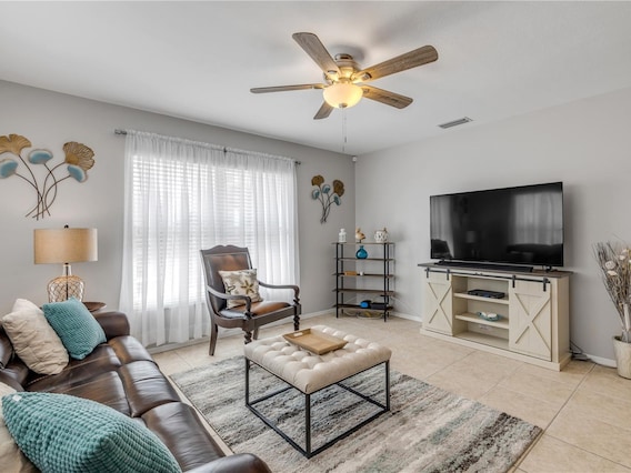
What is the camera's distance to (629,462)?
1.75 m

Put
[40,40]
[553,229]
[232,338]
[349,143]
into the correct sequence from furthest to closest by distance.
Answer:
[349,143]
[232,338]
[553,229]
[40,40]

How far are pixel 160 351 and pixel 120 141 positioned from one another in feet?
7.33

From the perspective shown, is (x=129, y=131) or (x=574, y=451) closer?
(x=574, y=451)

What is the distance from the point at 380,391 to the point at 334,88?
229 cm

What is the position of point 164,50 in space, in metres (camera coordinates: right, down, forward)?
(-1.07, -1.32, 2.28)

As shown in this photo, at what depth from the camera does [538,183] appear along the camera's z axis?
3.38 meters

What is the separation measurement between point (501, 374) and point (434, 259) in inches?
63.7

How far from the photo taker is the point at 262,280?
424 centimetres

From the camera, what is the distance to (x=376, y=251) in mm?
5136

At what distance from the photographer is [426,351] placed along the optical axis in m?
3.40

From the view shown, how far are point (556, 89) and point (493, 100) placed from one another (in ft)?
1.64

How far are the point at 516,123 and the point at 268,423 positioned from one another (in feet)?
12.7

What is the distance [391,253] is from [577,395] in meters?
2.80

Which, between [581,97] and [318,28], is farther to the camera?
[581,97]

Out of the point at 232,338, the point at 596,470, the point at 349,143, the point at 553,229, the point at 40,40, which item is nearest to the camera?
the point at 596,470

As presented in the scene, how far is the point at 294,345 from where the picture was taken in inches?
93.1

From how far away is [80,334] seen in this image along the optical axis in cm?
214

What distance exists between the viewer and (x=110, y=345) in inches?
92.1

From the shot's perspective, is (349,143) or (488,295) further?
(349,143)

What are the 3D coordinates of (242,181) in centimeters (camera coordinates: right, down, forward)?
(-92, -69, 405)

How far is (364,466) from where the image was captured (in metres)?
1.74

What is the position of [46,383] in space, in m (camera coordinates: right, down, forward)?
(-1.49, 0.81, 1.79)
